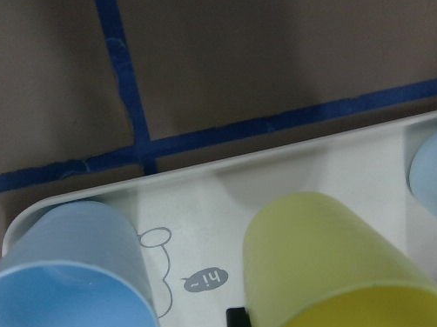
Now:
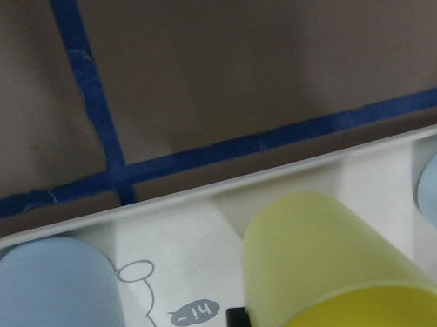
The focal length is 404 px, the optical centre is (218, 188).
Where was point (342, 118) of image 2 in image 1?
[341, 106]
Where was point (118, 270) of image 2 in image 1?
[140, 236]
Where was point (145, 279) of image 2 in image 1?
[163, 245]
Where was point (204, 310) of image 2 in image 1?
[214, 277]
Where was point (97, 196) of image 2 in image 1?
[124, 167]
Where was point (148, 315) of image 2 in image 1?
[164, 279]
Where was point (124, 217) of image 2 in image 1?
[146, 186]
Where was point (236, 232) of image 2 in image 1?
[245, 206]
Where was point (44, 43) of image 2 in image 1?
[87, 32]
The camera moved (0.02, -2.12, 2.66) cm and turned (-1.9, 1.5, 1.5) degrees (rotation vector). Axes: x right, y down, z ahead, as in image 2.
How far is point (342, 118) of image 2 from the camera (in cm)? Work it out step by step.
Same point in image 1: (341, 106)
Lens distortion: small
Without the rotation = (341, 106) rotated by (1.9, -1.5, -1.5) degrees = (328, 90)
Parallax in y = 90 - 118 = -28 px
Pixels from centre = 90 - 188 = -98 px
Depth = (focal length × move down - pixels from centre × move ahead) / parallax = (404 × (-2.12) - (-98) × 2.66) / (-28) = (-856.48 - (-260.68)) / (-28) = -595.8 / (-28) = 21.3 cm
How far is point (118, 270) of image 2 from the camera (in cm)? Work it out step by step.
Same point in image 1: (140, 236)
Lens distortion: small
Without the rotation = (140, 236) rotated by (1.9, -1.5, -1.5) degrees = (130, 225)
Parallax in y = 225 - 270 = -45 px
Pixels from centre = 225 - 188 = 37 px
Depth = (focal length × move down - pixels from centre × move ahead) / parallax = (404 × (-2.12) - 37 × 2.66) / (-45) = (-856.48 - 98.42) / (-45) = -954.9 / (-45) = 21.2 cm
